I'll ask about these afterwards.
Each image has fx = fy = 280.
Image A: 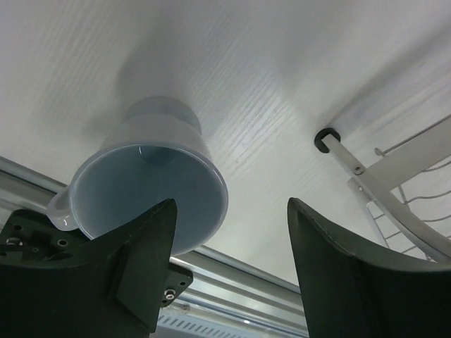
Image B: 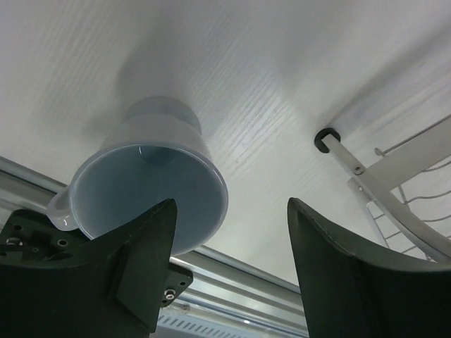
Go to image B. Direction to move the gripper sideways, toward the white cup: left.
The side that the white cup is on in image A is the left.
